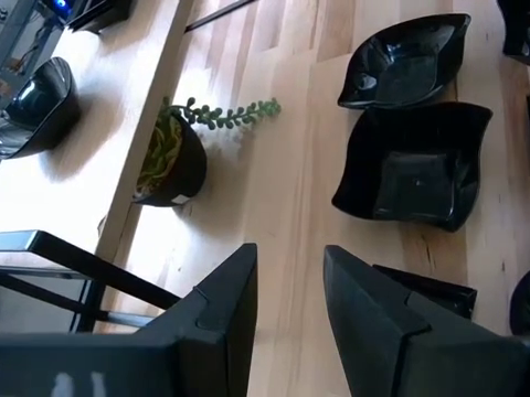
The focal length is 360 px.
If the wavy square plate @ (414,165) must end up exactly halfway across the photo, which way does it travel, right or left? left
To nudge the small potted plant @ (170,160) with the gripper, which way should the gripper head, right or left, from the camera's view? left
